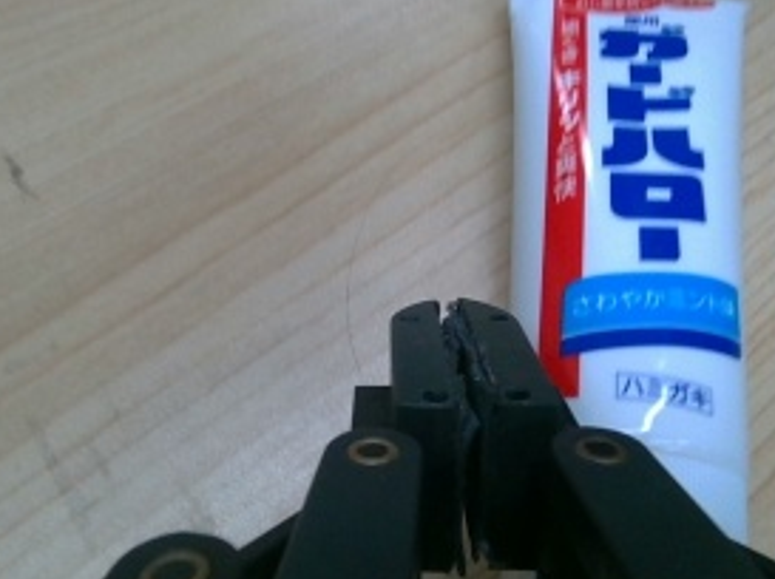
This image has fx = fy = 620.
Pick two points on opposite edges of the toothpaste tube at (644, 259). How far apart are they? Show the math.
Physical size ≈ 4.0 cm
Edge pixels: (514, 260), (739, 259)
Size in the image = sqrt((739 - 514)^2 + (260 - 259)^2) = 225 px
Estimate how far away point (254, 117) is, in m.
0.159
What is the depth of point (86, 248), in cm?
14.7
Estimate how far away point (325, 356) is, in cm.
13.6
